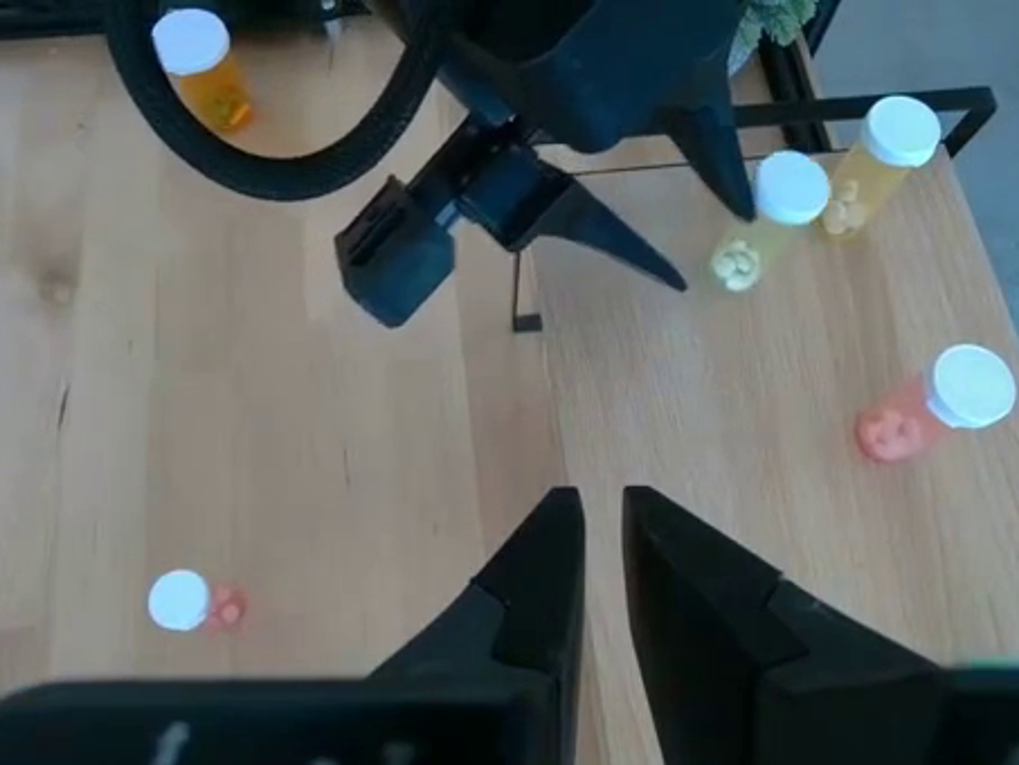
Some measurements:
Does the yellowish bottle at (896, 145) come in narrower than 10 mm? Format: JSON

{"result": false}

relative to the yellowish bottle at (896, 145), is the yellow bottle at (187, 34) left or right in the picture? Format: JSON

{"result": "left"}

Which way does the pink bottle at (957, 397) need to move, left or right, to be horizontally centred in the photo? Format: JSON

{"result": "left"}

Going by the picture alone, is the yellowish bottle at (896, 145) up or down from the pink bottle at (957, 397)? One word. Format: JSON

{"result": "up"}

